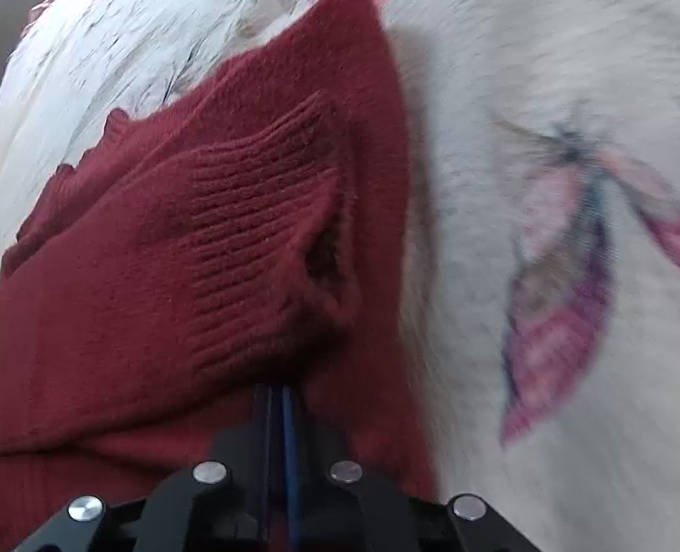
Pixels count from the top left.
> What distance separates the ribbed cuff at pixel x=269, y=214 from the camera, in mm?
About 116 mm.
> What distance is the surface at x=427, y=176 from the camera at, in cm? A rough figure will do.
About 12 cm.
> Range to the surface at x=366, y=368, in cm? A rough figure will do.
About 10 cm.
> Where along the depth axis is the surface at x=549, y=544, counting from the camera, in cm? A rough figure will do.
About 7 cm.
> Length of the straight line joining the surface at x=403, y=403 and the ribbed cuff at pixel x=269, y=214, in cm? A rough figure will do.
About 7 cm.
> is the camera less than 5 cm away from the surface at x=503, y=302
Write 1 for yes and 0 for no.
0
